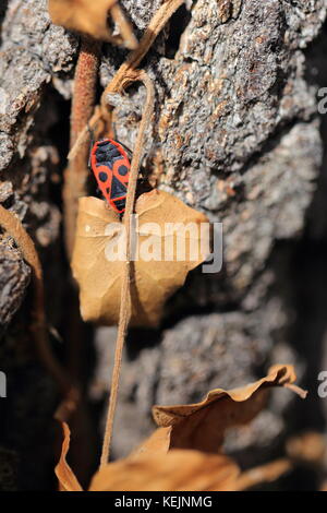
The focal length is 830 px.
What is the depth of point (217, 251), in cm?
11.5
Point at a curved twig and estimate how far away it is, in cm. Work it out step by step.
Position in the image: (126, 271)
Endpoints: (104, 464), (143, 71)
Size in the image = sqrt((143 - 104)**2 + (464 - 71)**2) = 395 px
Physical size ~ 4.9 cm
Depth = focal length * physical size / size in the image = 830 * 4.9 / 395 = 10.3 cm
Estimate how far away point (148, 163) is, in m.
0.107
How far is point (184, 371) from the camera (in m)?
0.121
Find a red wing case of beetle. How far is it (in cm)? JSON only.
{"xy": [111, 171], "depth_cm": 10.4}
